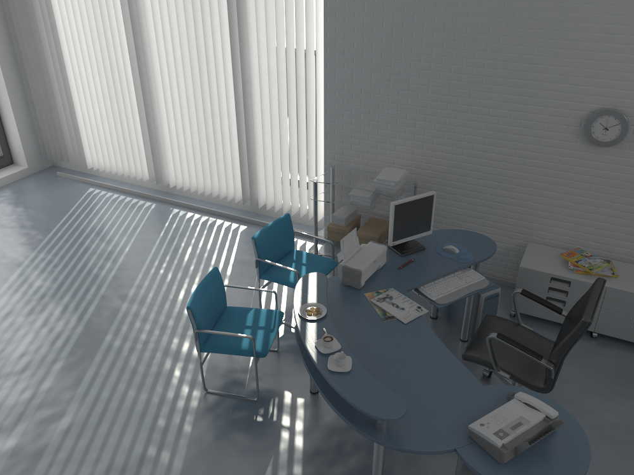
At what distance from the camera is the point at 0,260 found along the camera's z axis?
5.42 m

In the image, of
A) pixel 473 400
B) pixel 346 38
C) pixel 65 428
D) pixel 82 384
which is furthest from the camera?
pixel 346 38

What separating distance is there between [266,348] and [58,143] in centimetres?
491

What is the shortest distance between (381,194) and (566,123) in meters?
1.48

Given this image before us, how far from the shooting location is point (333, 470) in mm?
3317

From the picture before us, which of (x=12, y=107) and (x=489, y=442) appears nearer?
(x=489, y=442)

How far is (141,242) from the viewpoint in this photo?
18.7ft

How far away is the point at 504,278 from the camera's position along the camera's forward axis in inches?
197

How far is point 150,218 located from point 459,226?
3.31 meters

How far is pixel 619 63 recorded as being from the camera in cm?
388

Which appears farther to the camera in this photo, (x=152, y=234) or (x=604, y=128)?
(x=152, y=234)

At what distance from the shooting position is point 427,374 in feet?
9.60

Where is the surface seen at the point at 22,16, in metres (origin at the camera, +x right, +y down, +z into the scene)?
(-3.36, -2.52, 6.43)

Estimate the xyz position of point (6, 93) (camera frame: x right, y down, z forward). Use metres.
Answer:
(-3.74, -1.73, 6.78)

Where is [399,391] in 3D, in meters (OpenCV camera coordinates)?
(0.41, 0.77, 2.82)

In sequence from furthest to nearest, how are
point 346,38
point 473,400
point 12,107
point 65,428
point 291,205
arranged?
point 12,107
point 291,205
point 346,38
point 65,428
point 473,400

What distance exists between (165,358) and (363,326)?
66.8 inches

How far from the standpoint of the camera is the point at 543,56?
4071mm

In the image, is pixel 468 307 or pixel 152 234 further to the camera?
pixel 152 234

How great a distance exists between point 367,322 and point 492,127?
6.85ft

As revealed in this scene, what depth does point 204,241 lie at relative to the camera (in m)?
5.72

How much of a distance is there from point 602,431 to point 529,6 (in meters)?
2.89

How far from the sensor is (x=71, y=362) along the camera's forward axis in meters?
4.15
